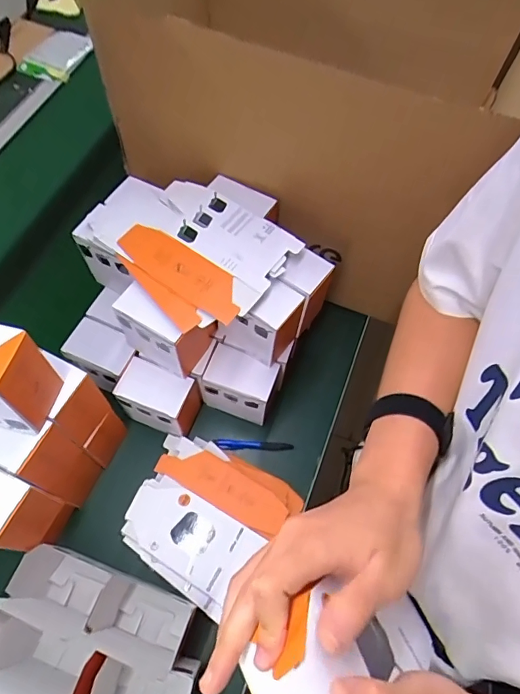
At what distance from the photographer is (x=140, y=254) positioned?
1.892ft

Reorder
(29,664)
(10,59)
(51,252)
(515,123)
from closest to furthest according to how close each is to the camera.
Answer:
(515,123) < (29,664) < (51,252) < (10,59)

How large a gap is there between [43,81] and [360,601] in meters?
1.23

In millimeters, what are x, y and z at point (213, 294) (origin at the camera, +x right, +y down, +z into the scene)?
(-55, -63, 553)

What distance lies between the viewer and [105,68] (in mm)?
588

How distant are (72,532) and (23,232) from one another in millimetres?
563

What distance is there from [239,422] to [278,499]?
0.14 meters

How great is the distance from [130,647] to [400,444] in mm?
466

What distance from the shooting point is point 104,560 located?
64.5 centimetres

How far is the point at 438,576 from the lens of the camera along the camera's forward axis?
1.184 ft

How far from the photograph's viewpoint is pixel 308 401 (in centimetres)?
73.7

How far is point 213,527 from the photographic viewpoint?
2.075 feet

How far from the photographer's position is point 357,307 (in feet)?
2.67

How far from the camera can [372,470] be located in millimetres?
344

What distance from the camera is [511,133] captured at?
48.5cm

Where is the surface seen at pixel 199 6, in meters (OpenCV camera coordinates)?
(-0.101, -0.575, 0.786)

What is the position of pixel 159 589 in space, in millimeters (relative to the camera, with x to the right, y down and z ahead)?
(-133, 321, 616)

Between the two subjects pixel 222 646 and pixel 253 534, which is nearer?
pixel 222 646

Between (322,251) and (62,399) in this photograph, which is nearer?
(62,399)

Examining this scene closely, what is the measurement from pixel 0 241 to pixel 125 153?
358 mm

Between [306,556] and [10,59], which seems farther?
[10,59]

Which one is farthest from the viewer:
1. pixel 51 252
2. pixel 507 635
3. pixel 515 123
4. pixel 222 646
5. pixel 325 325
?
pixel 51 252

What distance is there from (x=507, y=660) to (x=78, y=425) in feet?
1.62
